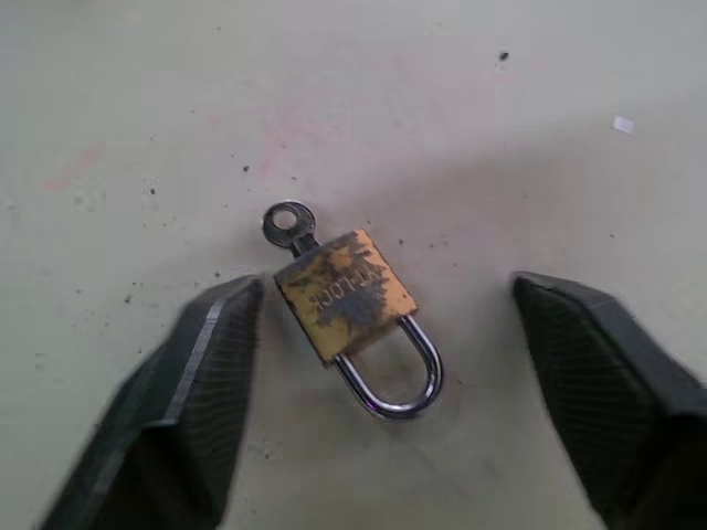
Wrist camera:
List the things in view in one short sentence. A worn brass-coloured padlock with a key in it lies on a pale, speckled surface between two black gripper fingers, with a small white scrap nearby.
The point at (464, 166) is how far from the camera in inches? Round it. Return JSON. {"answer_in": 5}
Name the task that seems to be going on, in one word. Grasping
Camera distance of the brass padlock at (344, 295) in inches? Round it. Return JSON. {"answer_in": 4}
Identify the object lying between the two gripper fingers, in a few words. A worn padlock with a key
